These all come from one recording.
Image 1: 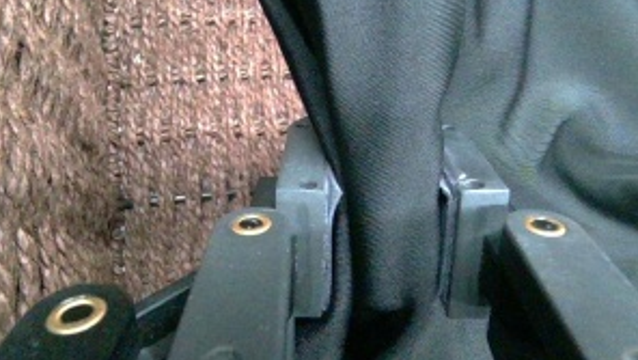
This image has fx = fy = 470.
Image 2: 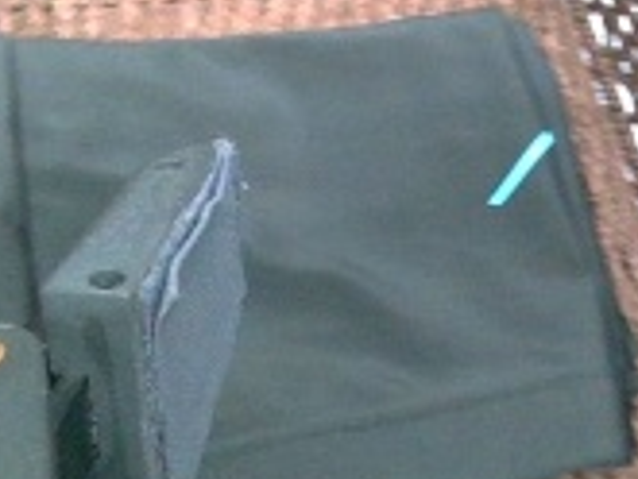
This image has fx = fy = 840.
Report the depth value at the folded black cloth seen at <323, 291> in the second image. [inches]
9.4 inches.

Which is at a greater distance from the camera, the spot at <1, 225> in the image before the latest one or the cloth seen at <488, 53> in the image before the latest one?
The cloth seen at <488, 53> in the image before the latest one.

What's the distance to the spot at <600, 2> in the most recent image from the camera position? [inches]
12.2 inches.

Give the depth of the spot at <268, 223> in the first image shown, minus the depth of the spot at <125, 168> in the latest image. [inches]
-6.7 inches.

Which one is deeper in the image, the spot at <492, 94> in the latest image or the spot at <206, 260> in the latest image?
The spot at <492, 94> in the latest image.

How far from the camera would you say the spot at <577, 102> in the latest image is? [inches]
12.1 inches.

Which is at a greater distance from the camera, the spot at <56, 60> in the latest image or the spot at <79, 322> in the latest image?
The spot at <56, 60> in the latest image.

